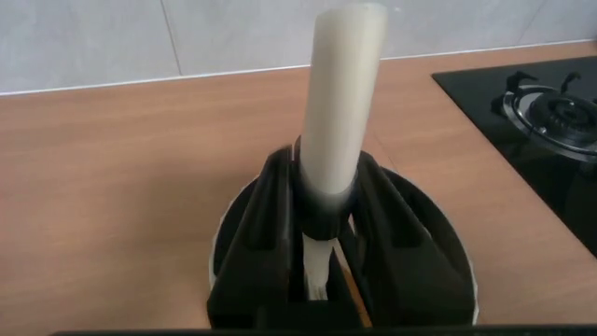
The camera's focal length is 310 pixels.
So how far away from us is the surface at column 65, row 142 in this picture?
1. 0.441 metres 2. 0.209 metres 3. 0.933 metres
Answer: 1
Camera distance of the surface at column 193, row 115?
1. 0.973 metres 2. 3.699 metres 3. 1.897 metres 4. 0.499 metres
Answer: 4
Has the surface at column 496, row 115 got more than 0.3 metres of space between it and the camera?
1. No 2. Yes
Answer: 2
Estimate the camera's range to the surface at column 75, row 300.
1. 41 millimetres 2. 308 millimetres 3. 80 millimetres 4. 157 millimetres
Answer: 2
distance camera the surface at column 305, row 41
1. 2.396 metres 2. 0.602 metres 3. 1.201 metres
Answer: 2
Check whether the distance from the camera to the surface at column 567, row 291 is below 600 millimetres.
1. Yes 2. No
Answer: 1
